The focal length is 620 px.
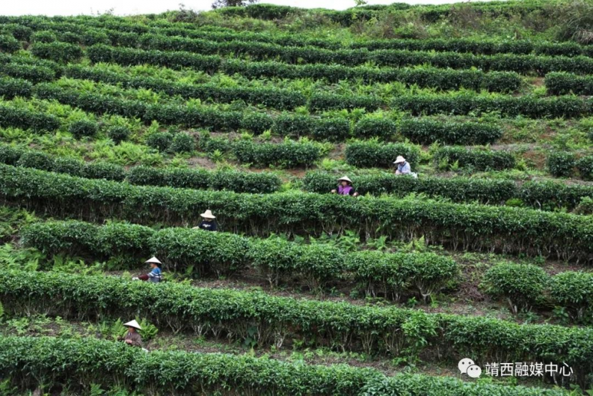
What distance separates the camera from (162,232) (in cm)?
1479

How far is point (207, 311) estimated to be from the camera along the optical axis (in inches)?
481

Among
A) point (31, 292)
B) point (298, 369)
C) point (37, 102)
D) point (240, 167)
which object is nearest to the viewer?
point (298, 369)

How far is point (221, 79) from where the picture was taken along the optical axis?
83.2ft

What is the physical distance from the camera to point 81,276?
44.3ft

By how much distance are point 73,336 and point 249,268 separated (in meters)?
4.28

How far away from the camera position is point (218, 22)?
33.8 m

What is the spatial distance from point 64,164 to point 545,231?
13.4 metres

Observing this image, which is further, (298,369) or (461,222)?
(461,222)

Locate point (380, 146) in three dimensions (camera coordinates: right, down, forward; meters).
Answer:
(2.64, -1.62, 19.33)

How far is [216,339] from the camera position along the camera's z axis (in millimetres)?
12484

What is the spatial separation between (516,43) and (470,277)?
17.0 meters

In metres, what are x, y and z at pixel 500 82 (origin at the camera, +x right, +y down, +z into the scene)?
(7.92, -4.47, 23.94)

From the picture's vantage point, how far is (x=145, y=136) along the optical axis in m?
21.2

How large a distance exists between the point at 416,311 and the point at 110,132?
43.9ft

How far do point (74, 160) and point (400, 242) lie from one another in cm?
1011

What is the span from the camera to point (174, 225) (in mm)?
16453

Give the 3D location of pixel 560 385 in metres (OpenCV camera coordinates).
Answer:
(4.61, 3.26, 10.77)

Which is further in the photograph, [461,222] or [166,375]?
[461,222]

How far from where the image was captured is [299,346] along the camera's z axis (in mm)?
12156

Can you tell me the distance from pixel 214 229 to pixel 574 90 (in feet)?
50.6

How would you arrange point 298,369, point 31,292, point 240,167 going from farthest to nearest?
1. point 240,167
2. point 31,292
3. point 298,369
